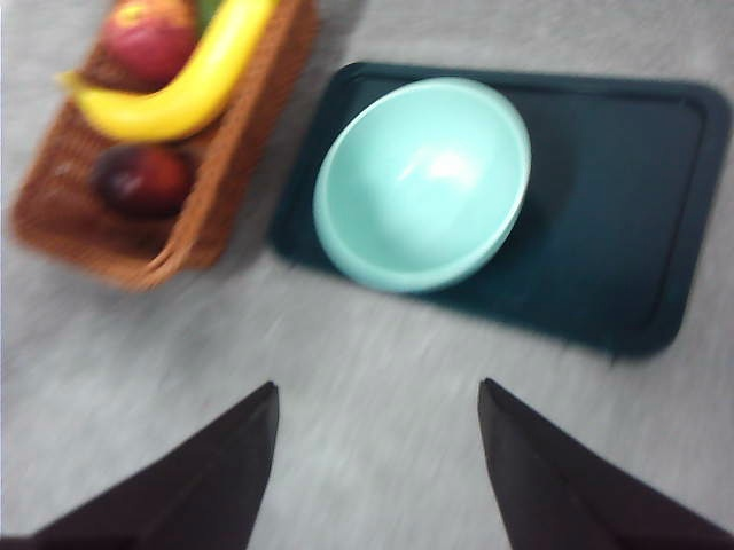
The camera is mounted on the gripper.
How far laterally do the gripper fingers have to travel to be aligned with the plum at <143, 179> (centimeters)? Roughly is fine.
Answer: 17 centimeters to the left.
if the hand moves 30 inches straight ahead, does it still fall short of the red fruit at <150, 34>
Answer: No.
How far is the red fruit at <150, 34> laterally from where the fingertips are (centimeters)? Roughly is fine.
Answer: 17 centimeters to the left.
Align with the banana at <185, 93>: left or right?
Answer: Left.
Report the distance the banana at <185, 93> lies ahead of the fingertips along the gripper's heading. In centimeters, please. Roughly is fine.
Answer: 31 centimeters.
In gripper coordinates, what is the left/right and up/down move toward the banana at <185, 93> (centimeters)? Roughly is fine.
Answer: 14 centimeters to the left; 6 centimeters up.
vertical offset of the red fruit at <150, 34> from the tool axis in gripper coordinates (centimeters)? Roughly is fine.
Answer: 10 centimeters up.
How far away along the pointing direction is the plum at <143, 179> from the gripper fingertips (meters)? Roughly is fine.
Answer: 0.27 meters.
